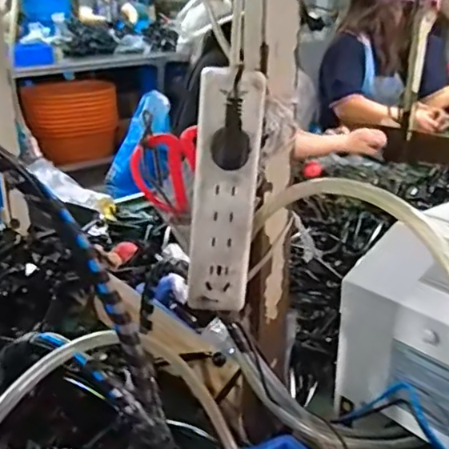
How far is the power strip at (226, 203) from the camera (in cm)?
45.9
